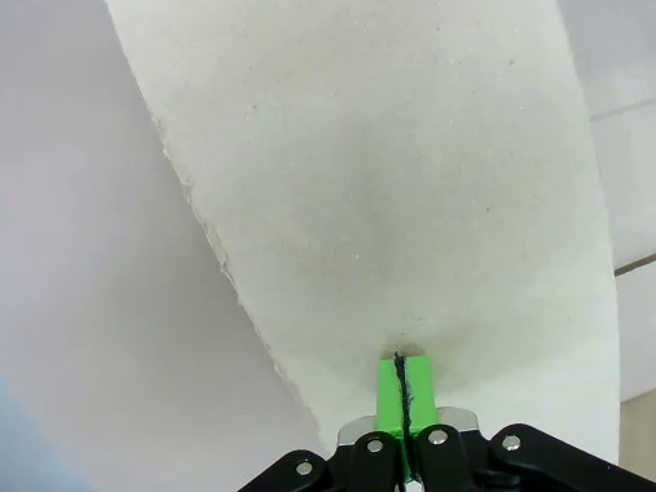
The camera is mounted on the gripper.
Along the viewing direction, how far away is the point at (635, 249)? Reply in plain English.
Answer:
The picture puts the point at (635, 249) at a depth of 23.6 cm.
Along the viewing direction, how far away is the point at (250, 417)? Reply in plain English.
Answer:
The picture puts the point at (250, 417) at a depth of 32.6 cm.
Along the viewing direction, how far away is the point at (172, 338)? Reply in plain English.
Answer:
The picture puts the point at (172, 338) at a depth of 30.1 cm.
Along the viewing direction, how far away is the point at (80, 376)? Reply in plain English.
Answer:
The picture puts the point at (80, 376) at a depth of 33.4 cm.
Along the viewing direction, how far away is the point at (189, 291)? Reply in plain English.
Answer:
The picture puts the point at (189, 291) at a depth of 28.3 cm.
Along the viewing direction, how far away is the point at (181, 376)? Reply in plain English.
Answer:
The picture puts the point at (181, 376) at a depth of 31.6 cm.
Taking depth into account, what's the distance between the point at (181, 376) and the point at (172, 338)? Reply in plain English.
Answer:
Measured point to point, the point at (181, 376) and the point at (172, 338) are 3.4 cm apart.
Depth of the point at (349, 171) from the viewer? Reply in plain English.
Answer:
The range from the camera to the point at (349, 171) is 12.5 cm.
